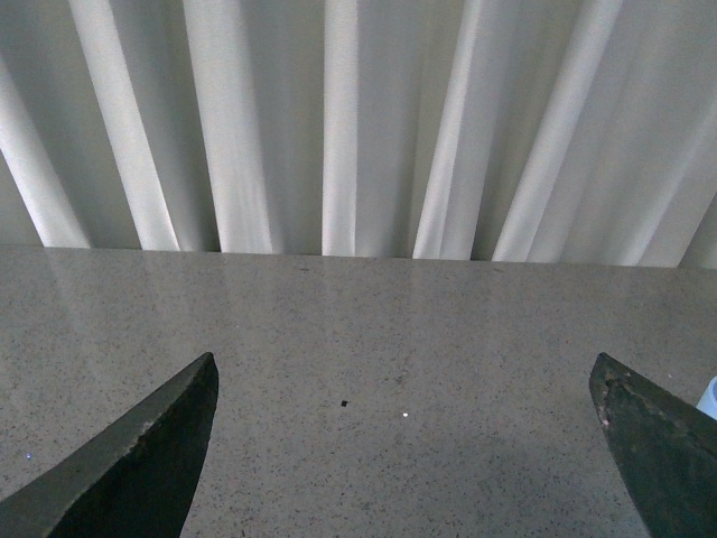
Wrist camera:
Report the depth value at the spot at (500, 416). Answer: 16.7 in
How far is the spot at (335, 333) from me, looking through this camera? Answer: 20.4 in
Say the depth of the spot at (422, 99). Answer: 22.5 in
In this image, is the spot at (102, 18) over 40 in away from the camera? Answer: No
Estimate, in the real 3D scene, the distance from the spot at (341, 435) to the spot at (422, 99). Answer: 16.5 in
Find the distance between the spot at (671, 61) and the camera. Answer: 20.2 in
depth from camera for the spot at (599, 260) Answer: 27.2 in
distance from camera to the spot at (341, 435)? Answer: 15.7 in
